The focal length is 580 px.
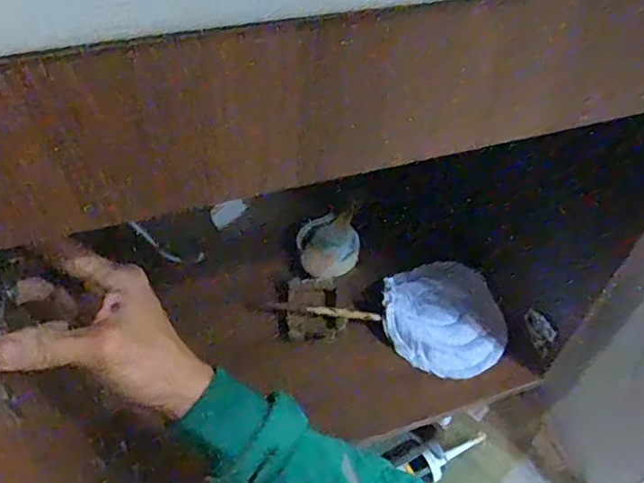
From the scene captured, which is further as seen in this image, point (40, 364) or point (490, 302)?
point (490, 302)

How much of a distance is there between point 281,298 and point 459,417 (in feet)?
1.149

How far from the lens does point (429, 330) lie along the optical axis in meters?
0.725

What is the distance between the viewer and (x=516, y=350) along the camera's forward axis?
827mm

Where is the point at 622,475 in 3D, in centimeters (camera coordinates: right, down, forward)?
(43.9, 34.1, 83.7)

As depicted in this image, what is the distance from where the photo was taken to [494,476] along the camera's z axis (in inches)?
35.22

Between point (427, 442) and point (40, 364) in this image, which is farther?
point (427, 442)

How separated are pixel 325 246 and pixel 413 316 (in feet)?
0.498

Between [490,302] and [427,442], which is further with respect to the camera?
[427,442]

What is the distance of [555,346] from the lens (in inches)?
31.02

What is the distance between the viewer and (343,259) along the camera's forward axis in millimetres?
792

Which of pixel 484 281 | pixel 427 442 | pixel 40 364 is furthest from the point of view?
pixel 427 442

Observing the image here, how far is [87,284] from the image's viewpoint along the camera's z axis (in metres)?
0.357

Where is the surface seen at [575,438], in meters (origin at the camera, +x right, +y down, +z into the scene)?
(0.370, 0.288, 0.840)

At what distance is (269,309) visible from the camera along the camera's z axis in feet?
2.531

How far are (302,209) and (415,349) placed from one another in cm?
23.3

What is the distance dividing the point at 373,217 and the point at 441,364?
21.7 centimetres

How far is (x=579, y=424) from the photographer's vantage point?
0.827 m

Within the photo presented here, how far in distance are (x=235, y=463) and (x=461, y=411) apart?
595mm

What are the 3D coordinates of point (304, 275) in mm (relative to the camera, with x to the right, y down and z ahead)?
(-24, 45, 776)

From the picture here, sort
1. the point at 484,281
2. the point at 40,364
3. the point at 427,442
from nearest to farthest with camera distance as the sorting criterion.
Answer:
the point at 40,364, the point at 484,281, the point at 427,442

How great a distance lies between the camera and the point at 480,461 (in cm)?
90.0

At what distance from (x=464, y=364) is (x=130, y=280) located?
18.83 inches
